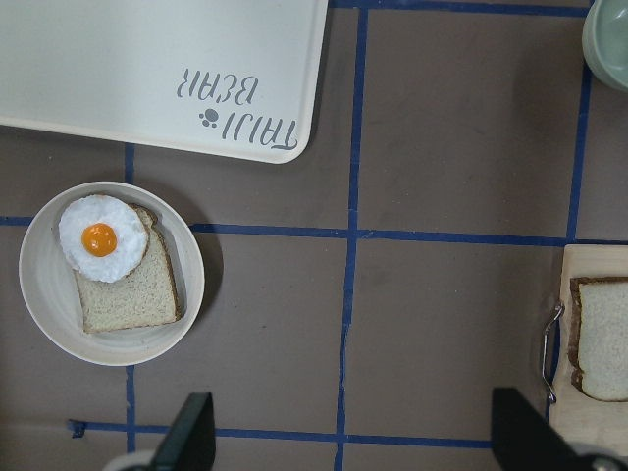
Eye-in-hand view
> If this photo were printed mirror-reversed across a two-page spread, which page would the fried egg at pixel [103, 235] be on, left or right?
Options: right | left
right
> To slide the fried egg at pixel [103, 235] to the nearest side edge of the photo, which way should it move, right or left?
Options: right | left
left
